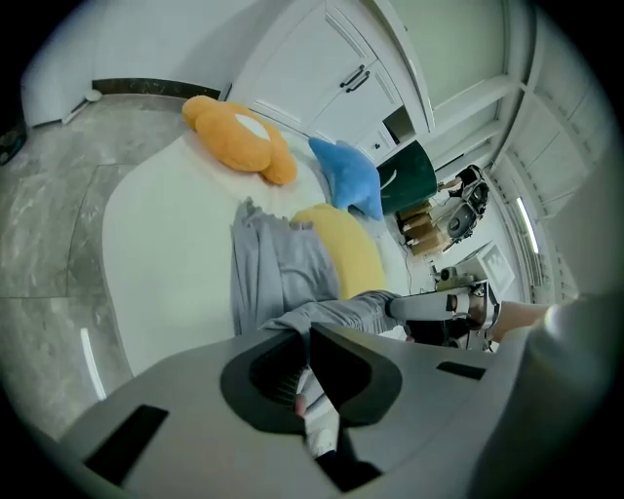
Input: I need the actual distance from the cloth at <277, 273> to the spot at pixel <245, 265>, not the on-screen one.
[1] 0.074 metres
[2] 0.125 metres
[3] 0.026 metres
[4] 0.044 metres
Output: 4
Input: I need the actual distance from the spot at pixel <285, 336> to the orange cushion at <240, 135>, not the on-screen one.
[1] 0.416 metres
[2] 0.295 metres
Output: 2
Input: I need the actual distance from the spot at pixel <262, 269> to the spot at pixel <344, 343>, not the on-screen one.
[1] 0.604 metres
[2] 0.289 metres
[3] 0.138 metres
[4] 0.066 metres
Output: 3
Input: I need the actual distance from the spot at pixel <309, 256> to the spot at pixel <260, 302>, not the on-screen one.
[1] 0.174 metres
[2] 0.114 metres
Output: 2
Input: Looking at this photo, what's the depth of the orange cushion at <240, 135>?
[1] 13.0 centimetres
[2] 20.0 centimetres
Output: 2
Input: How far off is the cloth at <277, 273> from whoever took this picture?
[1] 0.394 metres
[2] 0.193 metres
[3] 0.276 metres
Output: 2
